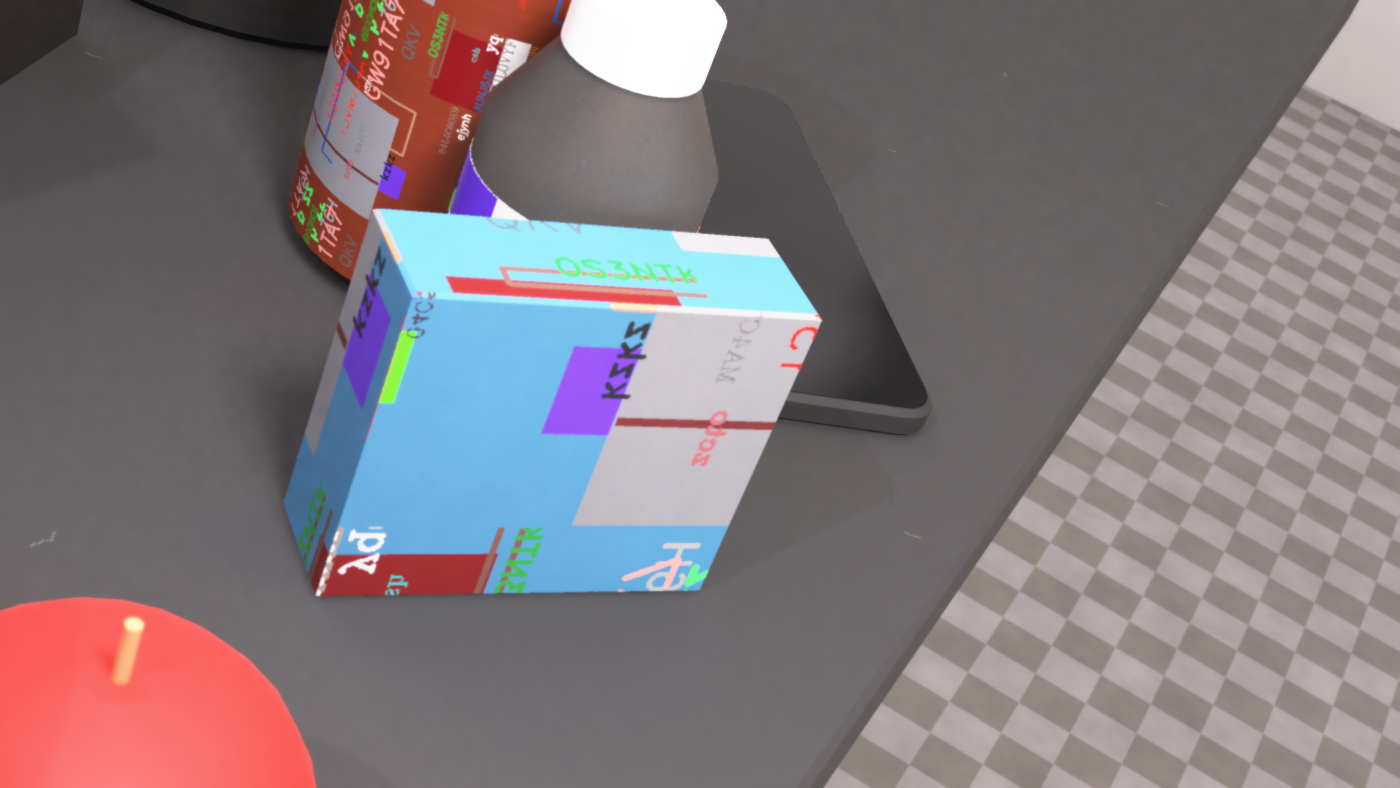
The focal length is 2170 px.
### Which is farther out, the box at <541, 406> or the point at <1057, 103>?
The point at <1057, 103>

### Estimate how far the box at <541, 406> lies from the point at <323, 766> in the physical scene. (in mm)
76 mm

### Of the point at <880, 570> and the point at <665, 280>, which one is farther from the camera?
The point at <880, 570>

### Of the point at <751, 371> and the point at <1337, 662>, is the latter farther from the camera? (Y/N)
Y

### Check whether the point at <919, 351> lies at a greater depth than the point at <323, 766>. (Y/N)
Y

